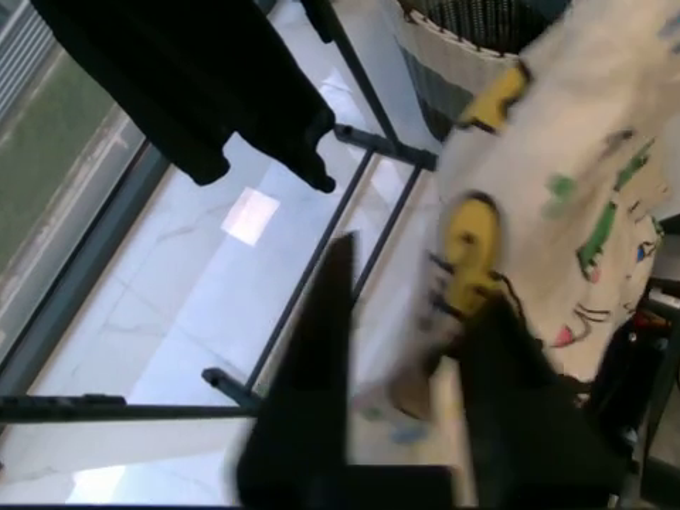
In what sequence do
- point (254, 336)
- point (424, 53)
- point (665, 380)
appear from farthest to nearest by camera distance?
1. point (254, 336)
2. point (424, 53)
3. point (665, 380)

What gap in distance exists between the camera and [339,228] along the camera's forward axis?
4.016 feet

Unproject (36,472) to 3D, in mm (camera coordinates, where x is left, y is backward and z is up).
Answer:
(911, -1393, -653)

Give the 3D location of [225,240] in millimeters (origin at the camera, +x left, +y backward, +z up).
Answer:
(331, -1346, 42)

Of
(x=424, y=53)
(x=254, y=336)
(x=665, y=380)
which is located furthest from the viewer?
(x=254, y=336)

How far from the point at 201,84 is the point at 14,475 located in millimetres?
1499

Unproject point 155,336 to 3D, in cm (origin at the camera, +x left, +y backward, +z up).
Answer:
(53.8, -135.1, -23.8)

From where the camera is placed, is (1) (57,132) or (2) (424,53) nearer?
(2) (424,53)

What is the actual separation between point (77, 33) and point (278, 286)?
2.914 ft

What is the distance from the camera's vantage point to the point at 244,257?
4.288ft

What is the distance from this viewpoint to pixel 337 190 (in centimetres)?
125.5

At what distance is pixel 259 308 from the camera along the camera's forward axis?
1251 millimetres

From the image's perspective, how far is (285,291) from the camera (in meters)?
1.237

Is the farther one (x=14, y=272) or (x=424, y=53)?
(x=14, y=272)

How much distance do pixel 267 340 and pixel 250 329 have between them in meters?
0.062

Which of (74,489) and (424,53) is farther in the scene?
(74,489)

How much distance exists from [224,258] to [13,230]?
588 millimetres

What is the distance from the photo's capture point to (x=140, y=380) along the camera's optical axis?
1335 mm

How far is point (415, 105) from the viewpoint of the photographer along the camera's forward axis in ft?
4.110

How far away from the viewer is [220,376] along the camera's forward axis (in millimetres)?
1240

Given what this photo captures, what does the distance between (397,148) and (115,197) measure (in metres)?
0.911

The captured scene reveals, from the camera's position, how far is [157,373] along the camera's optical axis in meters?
1.318

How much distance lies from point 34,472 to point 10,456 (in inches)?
4.43
